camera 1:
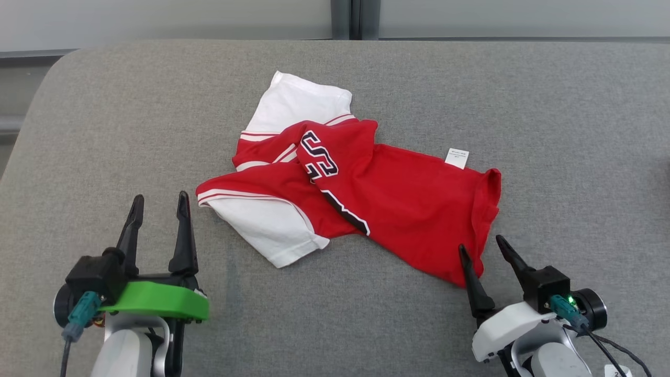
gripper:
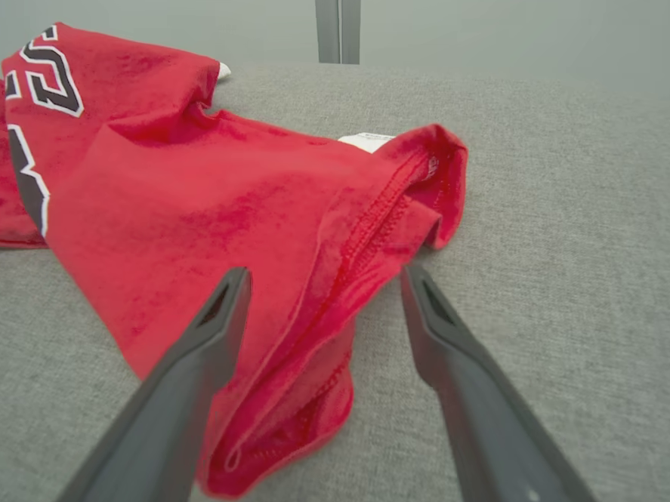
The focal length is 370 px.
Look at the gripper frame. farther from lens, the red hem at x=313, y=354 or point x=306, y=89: point x=306, y=89
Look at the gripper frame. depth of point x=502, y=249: 7 inches
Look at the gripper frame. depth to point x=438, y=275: 6 inches
